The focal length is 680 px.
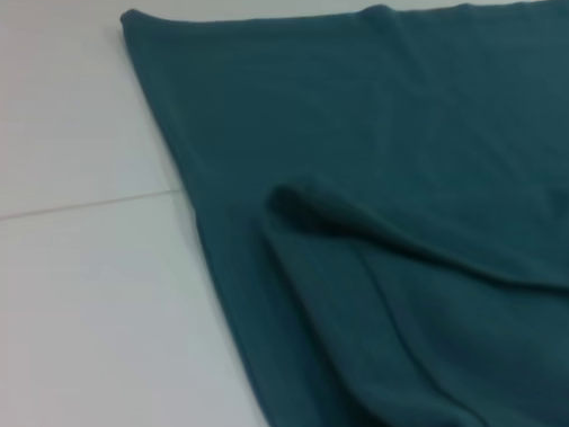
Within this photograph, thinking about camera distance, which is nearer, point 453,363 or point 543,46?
point 453,363

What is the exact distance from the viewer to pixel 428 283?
0.983 ft

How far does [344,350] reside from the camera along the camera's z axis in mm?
261

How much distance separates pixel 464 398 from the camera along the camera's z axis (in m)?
0.25

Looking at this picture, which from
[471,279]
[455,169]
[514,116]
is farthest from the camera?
[514,116]

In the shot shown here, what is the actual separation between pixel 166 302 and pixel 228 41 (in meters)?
0.24

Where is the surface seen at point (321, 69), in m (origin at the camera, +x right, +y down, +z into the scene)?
(0.024, -0.094, 0.448)

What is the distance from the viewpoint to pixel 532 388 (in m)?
0.26

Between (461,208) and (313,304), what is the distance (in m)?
0.11

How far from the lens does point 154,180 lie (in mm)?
343

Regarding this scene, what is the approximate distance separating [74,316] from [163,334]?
0.118 ft

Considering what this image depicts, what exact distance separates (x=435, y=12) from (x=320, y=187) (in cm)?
25.8

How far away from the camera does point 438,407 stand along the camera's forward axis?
24.0cm

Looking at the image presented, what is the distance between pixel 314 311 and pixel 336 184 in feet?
0.31

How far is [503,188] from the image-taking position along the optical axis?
36.3 cm

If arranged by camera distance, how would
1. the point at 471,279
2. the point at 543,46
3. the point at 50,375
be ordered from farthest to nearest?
the point at 543,46, the point at 471,279, the point at 50,375

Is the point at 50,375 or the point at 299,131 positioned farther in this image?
the point at 299,131

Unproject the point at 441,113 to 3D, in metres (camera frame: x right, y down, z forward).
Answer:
(0.095, -0.061, 0.419)

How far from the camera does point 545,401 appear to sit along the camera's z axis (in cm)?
25.4

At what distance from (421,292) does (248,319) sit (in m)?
0.08

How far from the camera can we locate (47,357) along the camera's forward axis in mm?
254

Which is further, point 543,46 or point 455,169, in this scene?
point 543,46

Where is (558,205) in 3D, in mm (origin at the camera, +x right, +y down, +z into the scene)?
(141, -4, 355)
